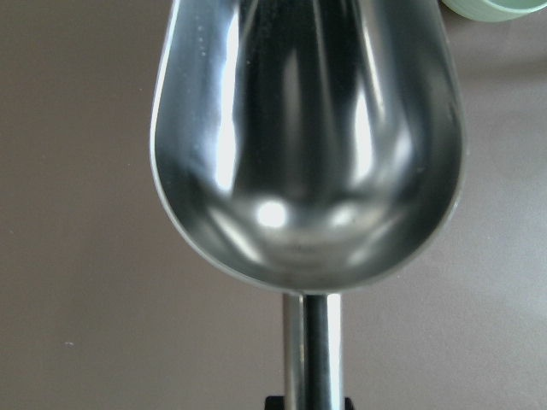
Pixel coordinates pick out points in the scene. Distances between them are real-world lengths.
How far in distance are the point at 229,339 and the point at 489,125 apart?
307 mm

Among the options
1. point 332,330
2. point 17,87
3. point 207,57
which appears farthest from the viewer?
point 17,87

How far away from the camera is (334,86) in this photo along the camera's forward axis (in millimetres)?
152

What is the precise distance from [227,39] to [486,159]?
0.314 metres

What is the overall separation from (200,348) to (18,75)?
24.9 cm

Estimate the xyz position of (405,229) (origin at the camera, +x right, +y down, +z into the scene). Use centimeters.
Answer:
(4.9, 1.0, 14.8)

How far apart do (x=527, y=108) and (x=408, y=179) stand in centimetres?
31.5

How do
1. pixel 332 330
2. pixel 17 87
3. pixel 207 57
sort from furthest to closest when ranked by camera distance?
1. pixel 17 87
2. pixel 207 57
3. pixel 332 330

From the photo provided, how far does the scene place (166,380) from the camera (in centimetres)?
30.1

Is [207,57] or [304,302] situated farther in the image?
[207,57]

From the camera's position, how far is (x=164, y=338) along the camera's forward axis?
30.3 cm

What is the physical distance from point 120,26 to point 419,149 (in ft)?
0.875

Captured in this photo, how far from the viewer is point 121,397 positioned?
294 millimetres

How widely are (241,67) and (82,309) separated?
23.4 cm

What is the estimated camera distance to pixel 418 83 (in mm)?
165

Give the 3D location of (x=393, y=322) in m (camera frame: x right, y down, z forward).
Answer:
(0.103, 0.103, 0.341)

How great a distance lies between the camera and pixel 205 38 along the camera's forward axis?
0.143m

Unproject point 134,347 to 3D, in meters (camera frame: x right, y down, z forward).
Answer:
(-0.106, 0.108, 0.298)

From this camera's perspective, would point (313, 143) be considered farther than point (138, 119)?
No

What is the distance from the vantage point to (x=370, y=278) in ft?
0.462

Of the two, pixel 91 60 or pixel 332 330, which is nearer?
pixel 332 330

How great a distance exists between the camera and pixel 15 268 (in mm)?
286

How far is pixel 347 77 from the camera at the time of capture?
152 mm
